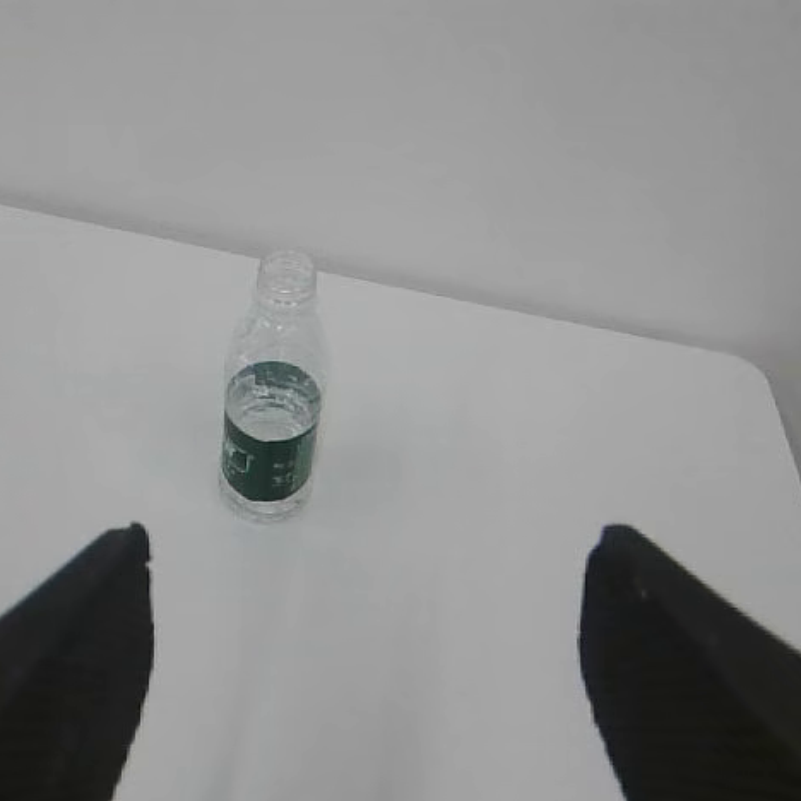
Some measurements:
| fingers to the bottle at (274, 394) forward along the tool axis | 30.6 cm. |
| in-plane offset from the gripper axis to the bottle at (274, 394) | 4.3 cm to the left, 11.9 cm down. |
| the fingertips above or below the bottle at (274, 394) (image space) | Below. |
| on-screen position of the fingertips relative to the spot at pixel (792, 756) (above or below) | Above. |
